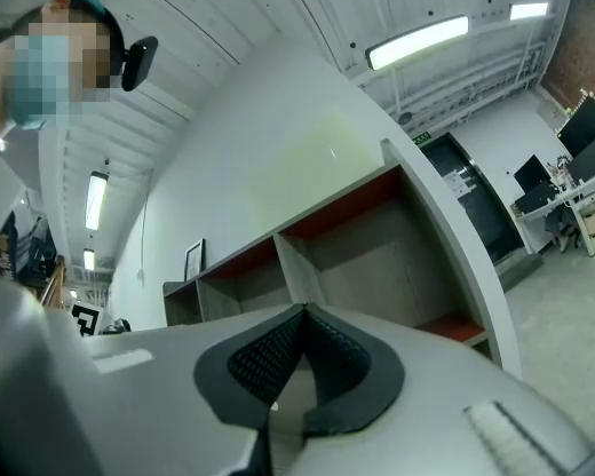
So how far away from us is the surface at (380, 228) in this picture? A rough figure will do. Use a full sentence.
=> The surface at (380, 228) appears at a camera distance of 0.35 meters.
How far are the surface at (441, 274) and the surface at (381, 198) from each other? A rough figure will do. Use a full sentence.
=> From the surface at (441, 274) to the surface at (381, 198) it is 0.19 meters.
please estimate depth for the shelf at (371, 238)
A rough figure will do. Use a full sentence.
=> The image puts the shelf at (371, 238) at a depth of 0.36 meters.
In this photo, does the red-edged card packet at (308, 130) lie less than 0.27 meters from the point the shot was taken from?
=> I can't spot any red-edged card packet.
